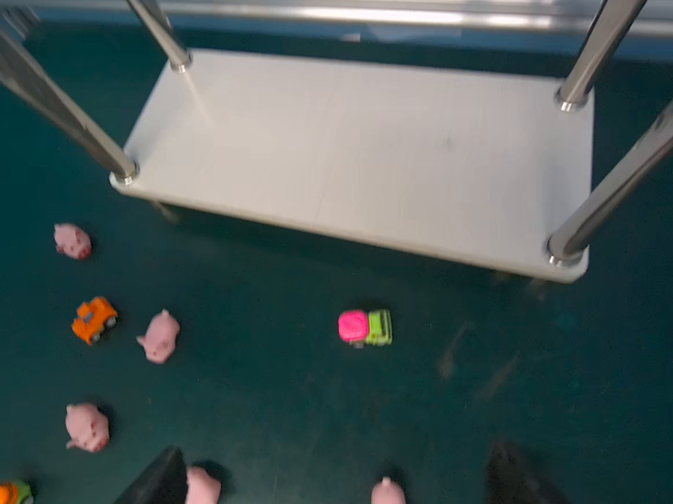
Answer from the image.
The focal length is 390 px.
deeper object, pixel (48, 303) vs pixel (17, 492):
Pixel (48, 303)
deeper object, pixel (225, 218) vs pixel (321, 318):
Pixel (225, 218)
pixel (51, 442) depth from viewpoint:
41.6 cm
camera-to-pixel (222, 183) distance:
42.0 cm
sensor-to-pixel (249, 232) distance:
46.8 cm
line length pixel (225, 218) to pixel (321, 318):
17.4 cm
